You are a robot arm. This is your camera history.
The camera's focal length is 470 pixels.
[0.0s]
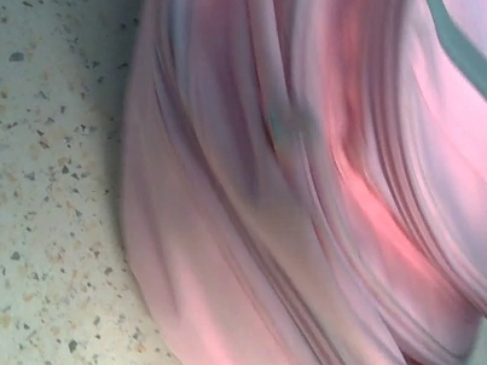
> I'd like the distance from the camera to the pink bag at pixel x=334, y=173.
~13.3 centimetres
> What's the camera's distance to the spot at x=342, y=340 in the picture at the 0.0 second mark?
~14.0 centimetres
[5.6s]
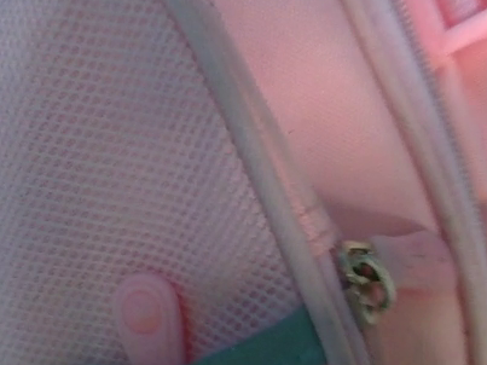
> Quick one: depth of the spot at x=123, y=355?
~8.8 centimetres
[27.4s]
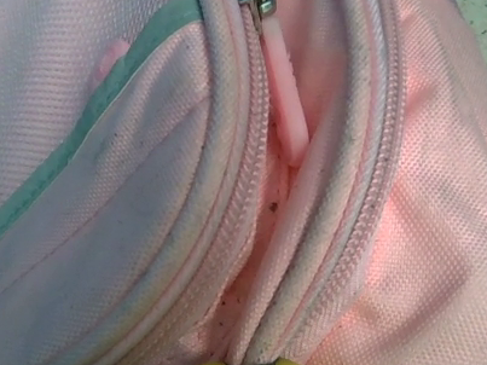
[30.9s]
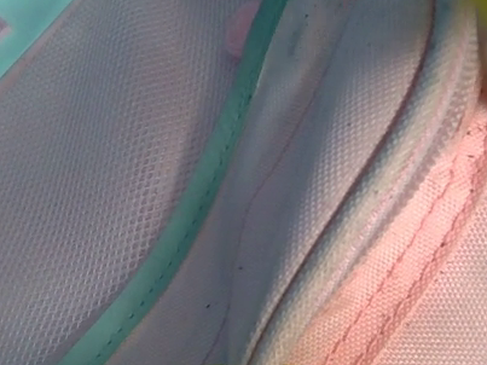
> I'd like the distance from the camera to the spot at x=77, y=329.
~11.1 centimetres
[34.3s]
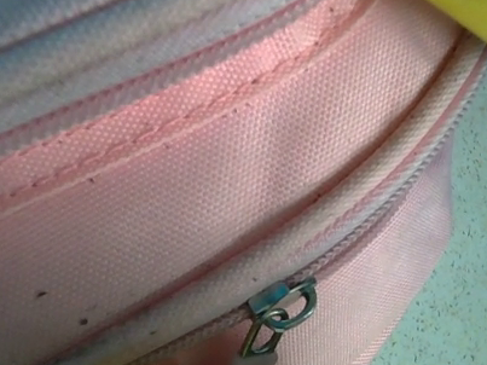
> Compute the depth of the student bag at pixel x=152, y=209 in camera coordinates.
~6.7 centimetres
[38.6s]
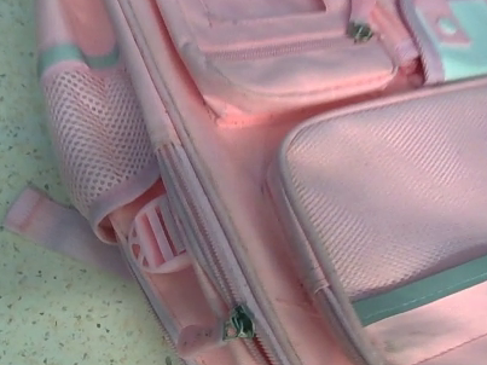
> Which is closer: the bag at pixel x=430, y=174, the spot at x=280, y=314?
the spot at x=280, y=314
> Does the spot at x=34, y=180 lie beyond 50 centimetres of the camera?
no
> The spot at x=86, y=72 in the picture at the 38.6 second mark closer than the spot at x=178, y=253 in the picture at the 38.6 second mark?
no
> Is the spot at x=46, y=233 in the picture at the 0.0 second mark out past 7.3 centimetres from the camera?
yes
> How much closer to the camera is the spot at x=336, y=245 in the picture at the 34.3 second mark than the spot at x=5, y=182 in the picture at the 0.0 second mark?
6.1 centimetres
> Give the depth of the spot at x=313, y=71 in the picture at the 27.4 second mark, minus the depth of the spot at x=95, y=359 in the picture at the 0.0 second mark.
-6.8 centimetres
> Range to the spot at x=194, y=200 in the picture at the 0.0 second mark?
~14.5 centimetres
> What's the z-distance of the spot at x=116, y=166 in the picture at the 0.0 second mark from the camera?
~17.2 centimetres
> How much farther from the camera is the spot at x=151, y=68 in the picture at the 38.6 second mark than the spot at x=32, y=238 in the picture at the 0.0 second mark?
6.8 centimetres
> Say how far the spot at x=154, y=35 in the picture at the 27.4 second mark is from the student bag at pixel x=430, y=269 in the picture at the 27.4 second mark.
~7.3 centimetres
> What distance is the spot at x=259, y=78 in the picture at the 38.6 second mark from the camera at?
~21.6 centimetres
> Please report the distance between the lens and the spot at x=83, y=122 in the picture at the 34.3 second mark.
~5.9 centimetres
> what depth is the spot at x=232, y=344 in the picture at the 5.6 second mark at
~8.2 centimetres
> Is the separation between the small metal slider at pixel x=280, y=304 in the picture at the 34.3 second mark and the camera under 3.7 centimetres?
no
